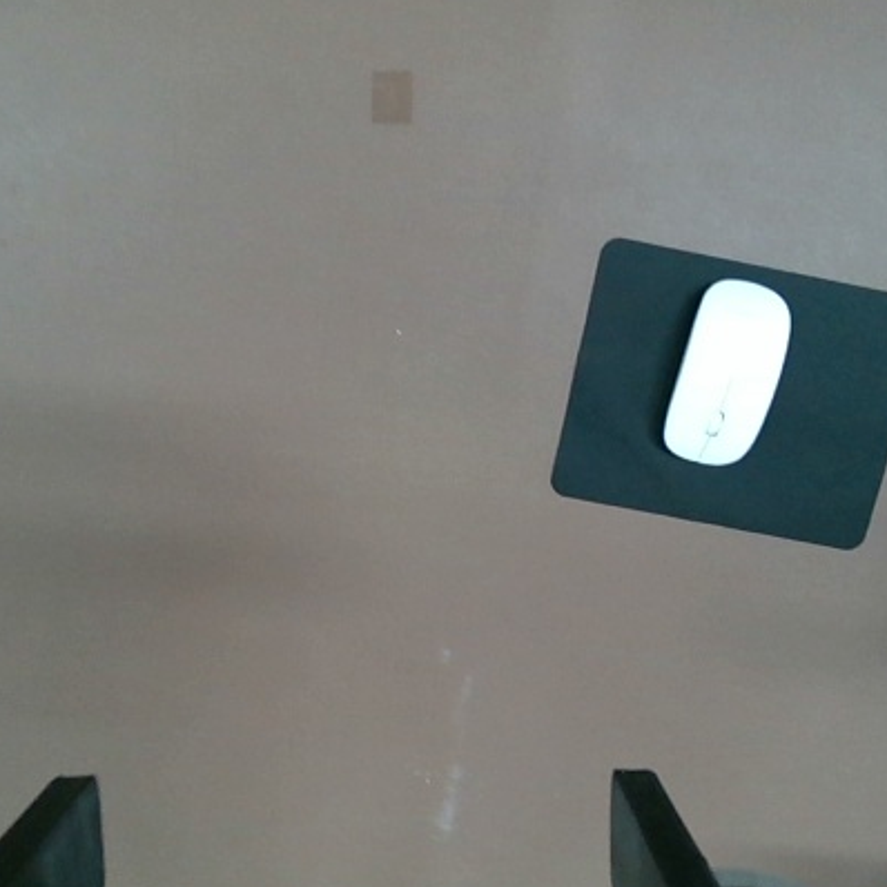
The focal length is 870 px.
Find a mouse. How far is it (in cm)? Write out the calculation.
Pixel: (727, 371)
Opposite edges: (701, 462), (757, 283)
Apparent size = √((757 − 701)² + (462 − 283)²) = 188 px
True size ≈ 11.2 cm
Depth = focal length × true size / apparent size = 870 × 11.2 / 188 = 51.8 cm
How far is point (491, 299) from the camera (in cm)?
52.9
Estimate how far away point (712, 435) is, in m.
0.525
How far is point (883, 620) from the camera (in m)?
0.564
